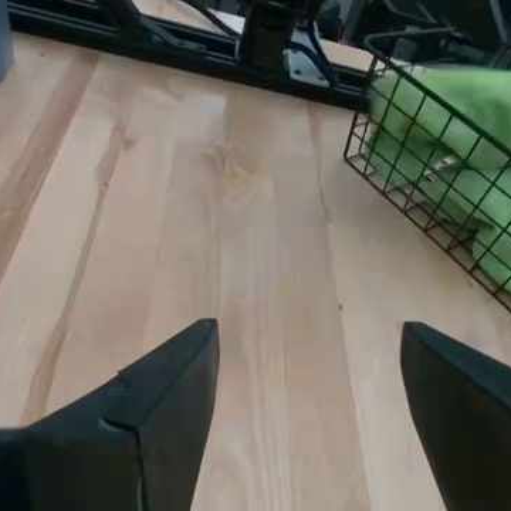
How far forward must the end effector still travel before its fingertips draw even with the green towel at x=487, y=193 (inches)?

11.2 in

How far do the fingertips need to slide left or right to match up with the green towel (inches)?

right: 6.7 in

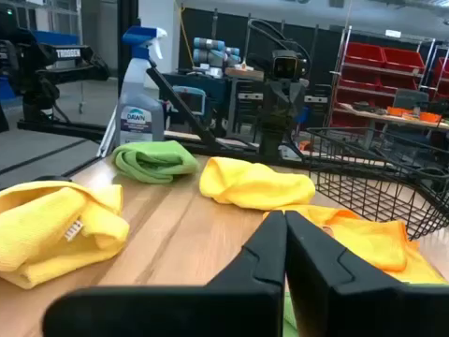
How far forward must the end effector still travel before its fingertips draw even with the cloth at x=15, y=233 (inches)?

5.4 in

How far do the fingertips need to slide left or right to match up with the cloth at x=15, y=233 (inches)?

left: 9.0 in

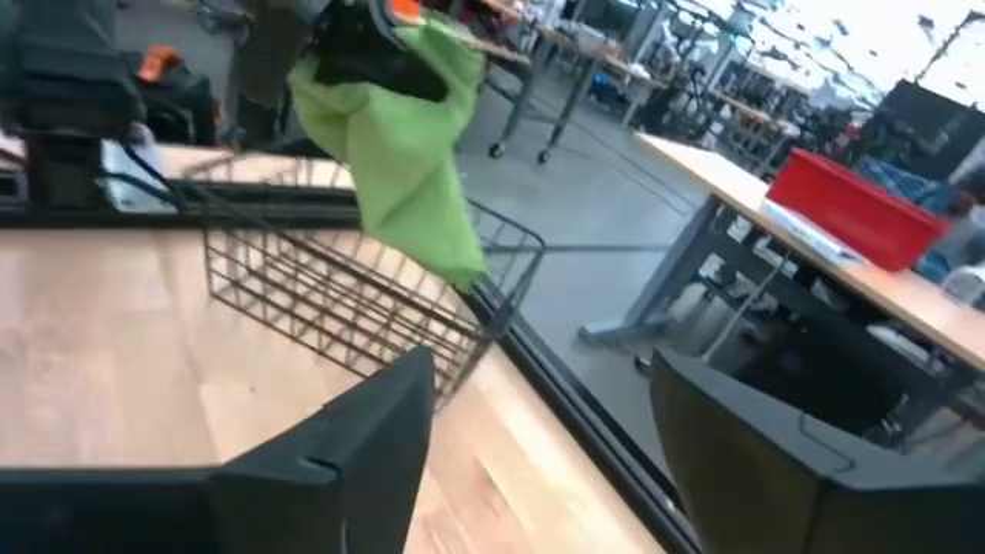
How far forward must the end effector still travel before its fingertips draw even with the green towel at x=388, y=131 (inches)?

9.0 in

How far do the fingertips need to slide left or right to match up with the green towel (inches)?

left: 3.1 in

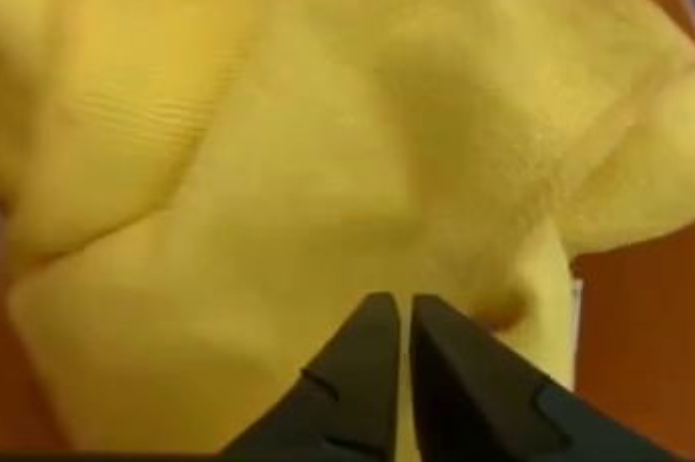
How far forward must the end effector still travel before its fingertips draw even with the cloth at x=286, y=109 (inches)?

1.7 in

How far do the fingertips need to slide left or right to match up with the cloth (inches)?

left: 0.9 in

